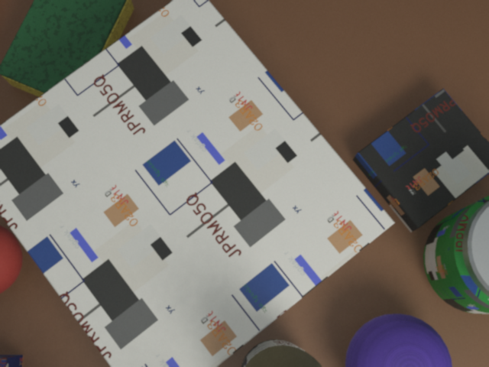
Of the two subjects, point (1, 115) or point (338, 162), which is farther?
point (1, 115)

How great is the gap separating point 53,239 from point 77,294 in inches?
1.60

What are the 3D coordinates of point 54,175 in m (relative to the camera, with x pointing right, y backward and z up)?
(-0.131, -0.467, 0.006)

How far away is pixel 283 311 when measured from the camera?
0.45 metres

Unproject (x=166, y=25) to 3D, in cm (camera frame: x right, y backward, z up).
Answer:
(-5.6, -48.8, 11.3)

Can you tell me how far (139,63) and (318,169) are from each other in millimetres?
147

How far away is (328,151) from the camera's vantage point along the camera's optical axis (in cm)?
47.0

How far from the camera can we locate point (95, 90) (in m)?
0.48

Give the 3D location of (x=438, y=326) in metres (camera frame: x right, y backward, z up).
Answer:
(0.151, -0.526, -0.110)

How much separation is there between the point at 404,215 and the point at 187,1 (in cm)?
22.9

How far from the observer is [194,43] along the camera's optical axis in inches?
19.10

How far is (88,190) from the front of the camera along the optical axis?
18.31 inches

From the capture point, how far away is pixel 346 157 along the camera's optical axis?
1.810 ft

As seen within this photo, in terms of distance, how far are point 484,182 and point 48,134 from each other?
1.114ft

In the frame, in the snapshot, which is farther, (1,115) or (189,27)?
(1,115)

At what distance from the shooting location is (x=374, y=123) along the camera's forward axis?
557 mm

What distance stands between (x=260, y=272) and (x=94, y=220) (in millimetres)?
118

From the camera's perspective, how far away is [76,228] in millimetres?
460

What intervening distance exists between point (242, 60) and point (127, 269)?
0.548 ft

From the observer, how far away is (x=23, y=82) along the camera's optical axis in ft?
1.75
